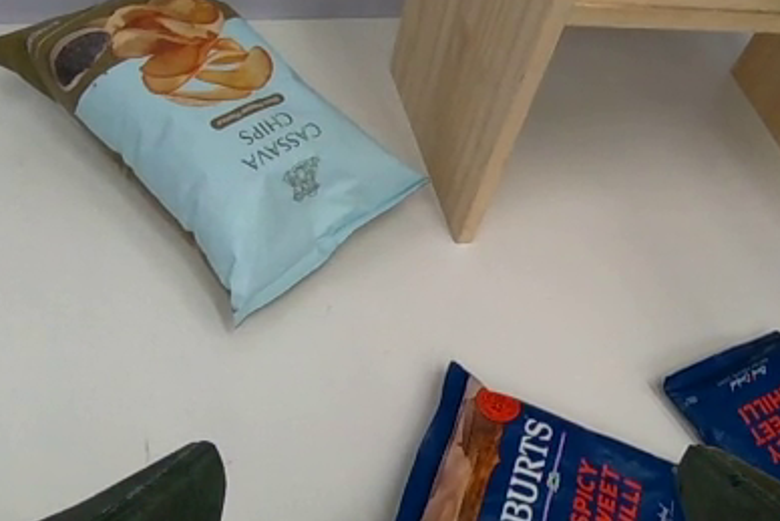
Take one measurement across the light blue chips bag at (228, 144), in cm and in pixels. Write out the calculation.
True span ~ 22.6 cm
Edges: (96, 6), (333, 253)
Span in pixels = sqrt((333 - 96)**2 + (253 - 6)**2) = 342 px
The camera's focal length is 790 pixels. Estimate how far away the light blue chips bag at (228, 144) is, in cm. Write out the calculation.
Depth = focal length * true span / span in pixels = 790 * 22.6 / 342 = 52.2 cm
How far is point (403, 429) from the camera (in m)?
0.51
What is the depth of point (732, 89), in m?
0.82
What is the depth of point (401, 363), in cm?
53.9
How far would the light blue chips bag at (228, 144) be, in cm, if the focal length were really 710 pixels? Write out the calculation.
Depth = focal length * true span / span in pixels = 710 * 22.6 / 342 = 46.9 cm
